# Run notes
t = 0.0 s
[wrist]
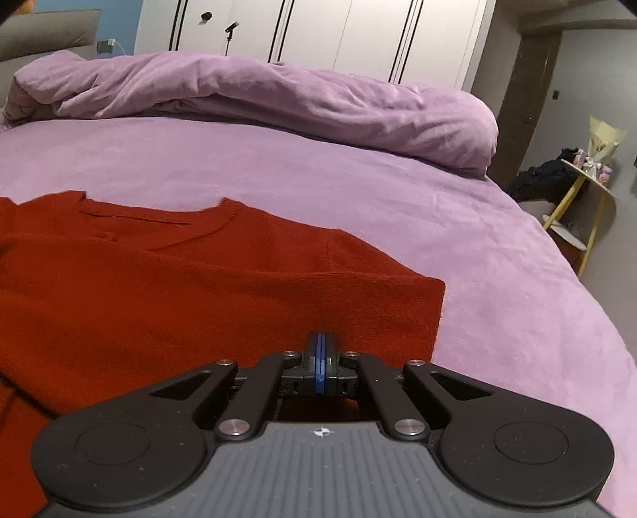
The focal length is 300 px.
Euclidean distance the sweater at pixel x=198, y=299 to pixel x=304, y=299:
6.0 cm
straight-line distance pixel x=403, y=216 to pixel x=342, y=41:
175.1 cm
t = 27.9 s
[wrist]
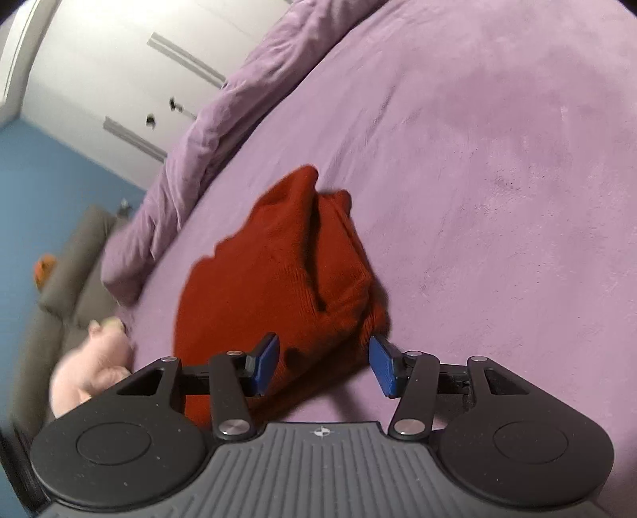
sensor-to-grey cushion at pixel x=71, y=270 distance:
121.3 cm
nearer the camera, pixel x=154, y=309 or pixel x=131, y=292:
Pixel x=154, y=309
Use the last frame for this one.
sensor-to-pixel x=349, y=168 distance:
27.1 cm
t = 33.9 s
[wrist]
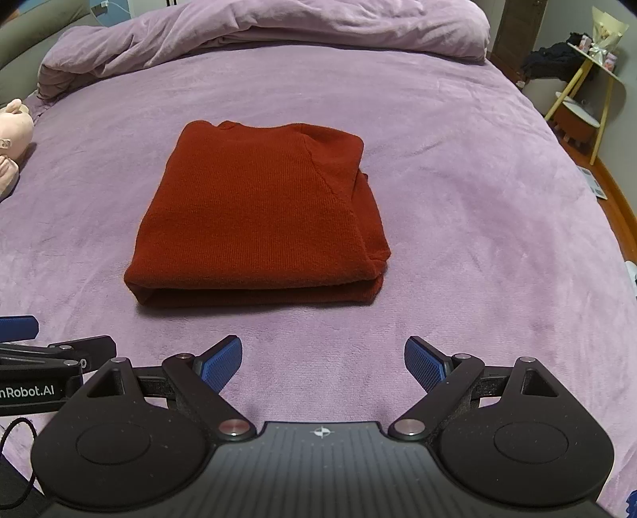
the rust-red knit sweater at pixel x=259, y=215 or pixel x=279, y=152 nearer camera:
The rust-red knit sweater at pixel x=259, y=215
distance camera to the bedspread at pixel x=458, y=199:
31.7 cm
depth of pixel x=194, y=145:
28.7 cm
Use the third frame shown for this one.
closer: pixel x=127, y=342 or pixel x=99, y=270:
Pixel x=127, y=342
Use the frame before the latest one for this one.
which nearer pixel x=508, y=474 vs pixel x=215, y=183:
Pixel x=508, y=474
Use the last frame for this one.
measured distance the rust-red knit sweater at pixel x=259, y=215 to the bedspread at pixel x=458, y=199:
22.9 cm
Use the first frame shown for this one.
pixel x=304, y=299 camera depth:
16.6 cm
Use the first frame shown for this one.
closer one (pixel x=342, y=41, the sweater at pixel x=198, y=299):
The sweater at pixel x=198, y=299
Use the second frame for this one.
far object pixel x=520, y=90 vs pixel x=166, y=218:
Pixel x=166, y=218
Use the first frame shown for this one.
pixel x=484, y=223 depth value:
37.1 cm
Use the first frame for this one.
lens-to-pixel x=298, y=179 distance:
35.2 cm
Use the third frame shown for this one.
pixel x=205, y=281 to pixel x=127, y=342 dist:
10.1 cm
